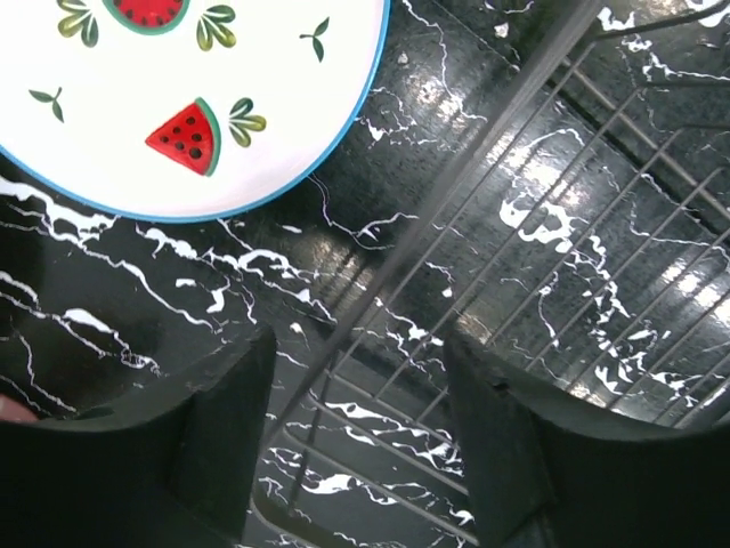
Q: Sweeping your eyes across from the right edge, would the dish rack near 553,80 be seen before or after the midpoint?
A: Before
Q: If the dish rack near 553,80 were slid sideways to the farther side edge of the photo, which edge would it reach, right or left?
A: Left
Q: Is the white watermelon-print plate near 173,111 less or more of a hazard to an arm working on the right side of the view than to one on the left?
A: Less
